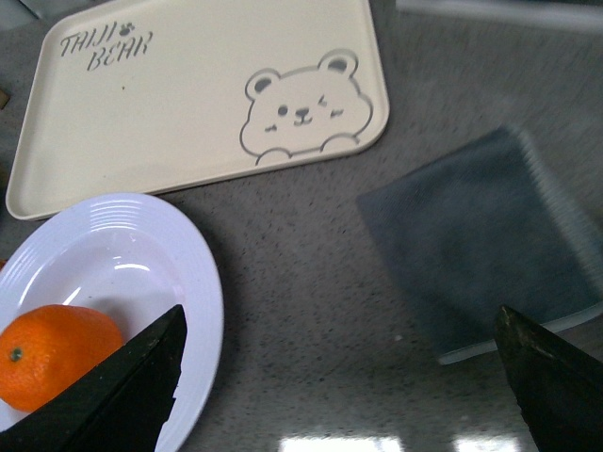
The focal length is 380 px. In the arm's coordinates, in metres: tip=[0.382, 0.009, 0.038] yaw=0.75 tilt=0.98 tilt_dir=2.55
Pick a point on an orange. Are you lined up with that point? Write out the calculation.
Orange: at (51, 346)
Going straight down, the gripper lands at: (391, 362)
Offset right in the picture ≈ -0.198 m
Offset up in the picture ≈ 0.005 m
Picture right, in the arm's axes = (cos(yaw), sin(yaw)) = (cos(0.75), sin(0.75)) = (0.732, 0.682)
Picture up, in the arm's axes = (-sin(yaw), cos(yaw)) = (-0.682, 0.732)
Move = offset right × picture right + offset up × picture up = -0.198 × (0.732, 0.682) + 0.005 × (-0.682, 0.732) = (-0.148, -0.131) m
Goal = tip + move = (0.382, 0.009) + (-0.148, -0.131) = (0.234, -0.122) m
Length of the move = √((-0.148)² + (-0.131)²) = 0.198 m
Lined up (within 0.02 m)? 0.198 ≥ 0.02, so no
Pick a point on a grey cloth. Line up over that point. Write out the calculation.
Grey cloth: at (478, 233)
Going straight down, the gripper lands at: (391, 362)
Offset right in the picture ≈ 0.062 m
Offset up in the picture ≈ 0.077 m
Picture right, in the arm's axes = (cos(yaw), sin(yaw)) = (cos(0.75), sin(0.75)) = (0.732, 0.682)
Picture up, in the arm's axes = (-sin(yaw), cos(yaw)) = (-0.682, 0.732)
Move = offset right × picture right + offset up × picture up = 0.062 × (0.732, 0.682) + 0.077 × (-0.682, 0.732) = (-0.007, 0.099) m
Goal = tip + move = (0.382, 0.009) + (-0.007, 0.099) = (0.375, 0.108) m
Length of the move = √((-0.007)² + 0.099²) = 0.099 m
Already lined up (within 0.02 m)? 0.099 ≥ 0.02, so no
